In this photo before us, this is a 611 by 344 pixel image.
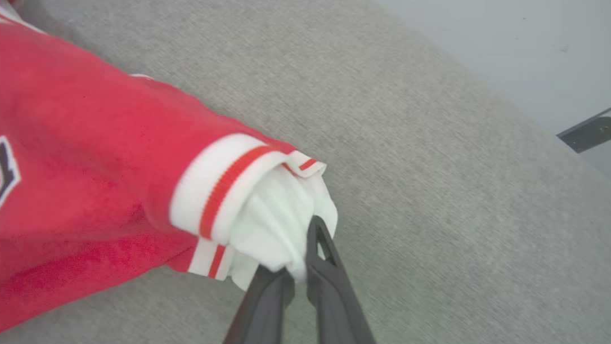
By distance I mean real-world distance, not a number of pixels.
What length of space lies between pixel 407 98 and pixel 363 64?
4.1 cm

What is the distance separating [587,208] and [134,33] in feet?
1.154

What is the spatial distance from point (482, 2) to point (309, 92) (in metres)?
0.334

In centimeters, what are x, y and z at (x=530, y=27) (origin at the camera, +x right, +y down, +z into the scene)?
(28.6, -18.4, 35.2)

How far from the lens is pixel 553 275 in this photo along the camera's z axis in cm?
18.0

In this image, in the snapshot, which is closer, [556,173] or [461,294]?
[461,294]

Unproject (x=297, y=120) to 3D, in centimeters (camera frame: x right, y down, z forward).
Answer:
(-0.5, -3.2, 17.7)

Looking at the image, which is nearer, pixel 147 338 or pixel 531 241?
pixel 147 338

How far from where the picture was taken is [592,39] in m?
0.320

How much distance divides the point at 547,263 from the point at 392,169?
0.121m

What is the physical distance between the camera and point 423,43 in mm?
238

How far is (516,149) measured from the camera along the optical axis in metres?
0.215

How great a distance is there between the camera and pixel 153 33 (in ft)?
0.594

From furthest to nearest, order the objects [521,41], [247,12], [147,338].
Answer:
[521,41], [247,12], [147,338]

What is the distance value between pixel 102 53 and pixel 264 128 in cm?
11.4

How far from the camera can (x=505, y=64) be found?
0.404 metres

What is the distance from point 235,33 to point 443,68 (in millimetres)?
166

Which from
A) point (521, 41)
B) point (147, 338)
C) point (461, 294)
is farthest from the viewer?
point (521, 41)

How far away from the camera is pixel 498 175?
19.9 cm

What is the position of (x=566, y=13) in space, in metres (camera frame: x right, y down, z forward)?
(0.305, -0.185, 0.319)

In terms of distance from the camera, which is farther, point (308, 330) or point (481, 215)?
point (481, 215)

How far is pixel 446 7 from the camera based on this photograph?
1.285 feet

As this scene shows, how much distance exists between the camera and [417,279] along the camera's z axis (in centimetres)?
15.9
